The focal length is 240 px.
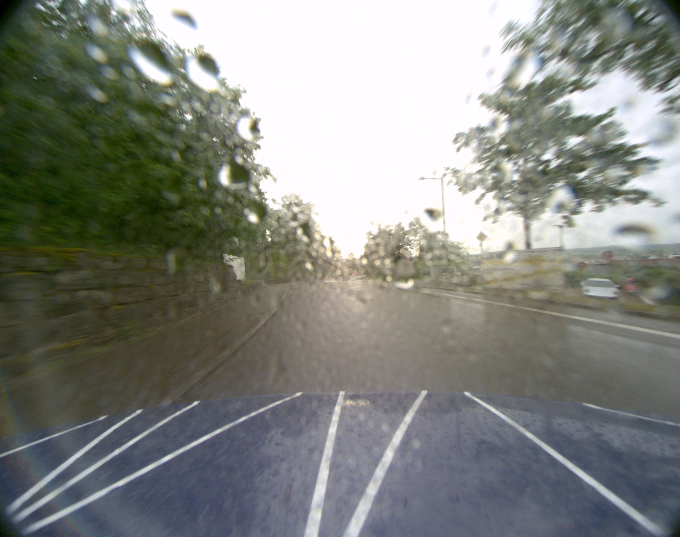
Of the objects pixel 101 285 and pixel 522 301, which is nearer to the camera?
pixel 101 285

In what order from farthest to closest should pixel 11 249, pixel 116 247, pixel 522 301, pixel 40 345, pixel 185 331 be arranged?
pixel 522 301
pixel 116 247
pixel 185 331
pixel 11 249
pixel 40 345

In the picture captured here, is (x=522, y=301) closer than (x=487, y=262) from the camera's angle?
Yes

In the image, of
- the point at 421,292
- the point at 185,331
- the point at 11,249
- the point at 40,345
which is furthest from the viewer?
the point at 421,292

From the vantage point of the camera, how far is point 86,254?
5.87 m

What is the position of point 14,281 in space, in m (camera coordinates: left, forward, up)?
(5.40, 4.11, -0.21)

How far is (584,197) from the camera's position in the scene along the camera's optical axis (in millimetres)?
9137

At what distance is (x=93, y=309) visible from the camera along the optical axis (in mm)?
5105

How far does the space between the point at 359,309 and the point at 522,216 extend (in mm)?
8740

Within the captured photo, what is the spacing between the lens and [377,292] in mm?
15709

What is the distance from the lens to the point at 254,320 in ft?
25.9

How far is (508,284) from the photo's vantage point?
11.0 m

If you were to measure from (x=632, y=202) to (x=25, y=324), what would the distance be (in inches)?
692

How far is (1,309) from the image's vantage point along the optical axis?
149 inches

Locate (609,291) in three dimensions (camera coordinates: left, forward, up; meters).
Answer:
(-19.03, 16.84, -1.59)

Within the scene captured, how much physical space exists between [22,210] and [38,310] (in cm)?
251

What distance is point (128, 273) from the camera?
20.9ft

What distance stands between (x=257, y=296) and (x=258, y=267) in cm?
3817

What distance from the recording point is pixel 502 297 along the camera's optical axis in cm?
1021

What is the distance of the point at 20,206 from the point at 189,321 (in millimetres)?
4529

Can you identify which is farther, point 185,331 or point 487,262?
point 487,262

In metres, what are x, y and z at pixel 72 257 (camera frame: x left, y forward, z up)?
(5.44, 5.02, 0.22)

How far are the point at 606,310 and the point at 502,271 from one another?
477 cm
